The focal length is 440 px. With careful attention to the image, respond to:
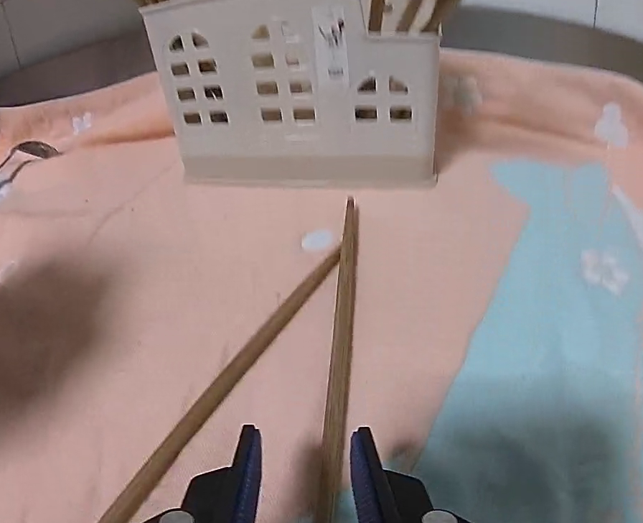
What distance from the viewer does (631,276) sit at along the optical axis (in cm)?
21.8

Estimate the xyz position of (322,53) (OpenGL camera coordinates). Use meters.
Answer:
(0.002, 0.127, -0.249)

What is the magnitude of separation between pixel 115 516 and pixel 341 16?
0.892ft

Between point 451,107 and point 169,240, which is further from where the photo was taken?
point 451,107

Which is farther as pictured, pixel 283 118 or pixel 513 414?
pixel 283 118

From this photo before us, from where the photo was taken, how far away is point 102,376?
7.40 inches

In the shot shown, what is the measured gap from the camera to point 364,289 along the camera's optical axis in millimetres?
222

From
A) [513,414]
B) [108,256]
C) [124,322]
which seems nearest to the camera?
[513,414]

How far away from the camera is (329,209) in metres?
0.28

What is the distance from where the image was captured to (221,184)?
32.1cm

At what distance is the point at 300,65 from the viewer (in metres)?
0.26

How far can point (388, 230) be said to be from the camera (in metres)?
0.26

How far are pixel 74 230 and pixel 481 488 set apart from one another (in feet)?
1.02

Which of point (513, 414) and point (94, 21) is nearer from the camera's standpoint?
point (513, 414)

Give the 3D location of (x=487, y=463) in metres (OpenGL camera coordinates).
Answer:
(0.063, -0.072, -0.143)

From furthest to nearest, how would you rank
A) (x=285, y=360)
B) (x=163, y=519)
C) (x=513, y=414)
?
(x=285, y=360) > (x=513, y=414) > (x=163, y=519)

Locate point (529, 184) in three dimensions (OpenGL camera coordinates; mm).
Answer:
(153, 61, -301)

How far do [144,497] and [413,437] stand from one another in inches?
4.15

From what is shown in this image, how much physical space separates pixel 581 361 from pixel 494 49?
28.2cm

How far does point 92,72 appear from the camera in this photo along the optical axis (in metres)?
0.42

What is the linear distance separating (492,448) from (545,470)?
0.02 m

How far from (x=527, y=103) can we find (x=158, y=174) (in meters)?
0.32

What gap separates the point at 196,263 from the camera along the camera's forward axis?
24.9 centimetres
